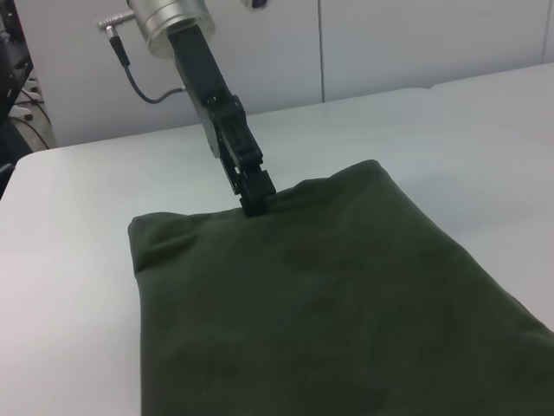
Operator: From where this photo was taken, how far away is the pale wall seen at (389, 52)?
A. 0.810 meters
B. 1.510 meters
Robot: A.
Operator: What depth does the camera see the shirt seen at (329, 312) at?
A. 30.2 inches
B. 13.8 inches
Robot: B.
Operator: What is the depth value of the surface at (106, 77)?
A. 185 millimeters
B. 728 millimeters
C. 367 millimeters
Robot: B.
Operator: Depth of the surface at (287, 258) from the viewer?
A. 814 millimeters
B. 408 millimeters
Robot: B.
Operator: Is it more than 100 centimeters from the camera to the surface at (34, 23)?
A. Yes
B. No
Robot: B.
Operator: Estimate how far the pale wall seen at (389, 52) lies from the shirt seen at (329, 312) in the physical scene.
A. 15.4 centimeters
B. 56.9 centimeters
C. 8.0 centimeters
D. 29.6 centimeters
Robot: B.
